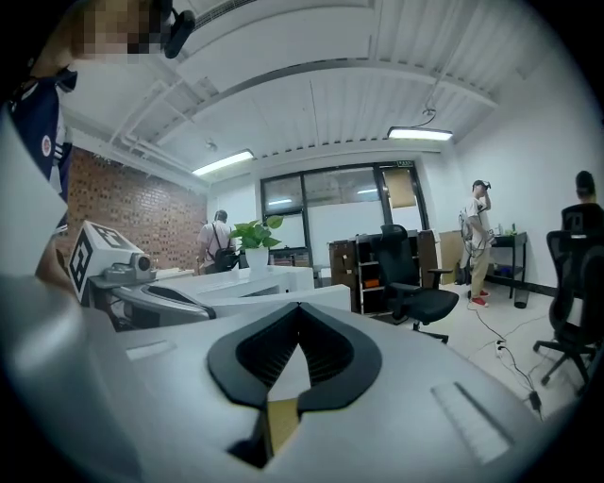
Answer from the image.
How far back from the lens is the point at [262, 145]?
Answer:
2.30 meters.
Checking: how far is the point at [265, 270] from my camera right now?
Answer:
0.52 meters.
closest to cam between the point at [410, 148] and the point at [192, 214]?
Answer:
The point at [410, 148].
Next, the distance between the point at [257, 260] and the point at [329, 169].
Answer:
2.90 meters.
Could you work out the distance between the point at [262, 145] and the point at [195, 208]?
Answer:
1.98 meters.
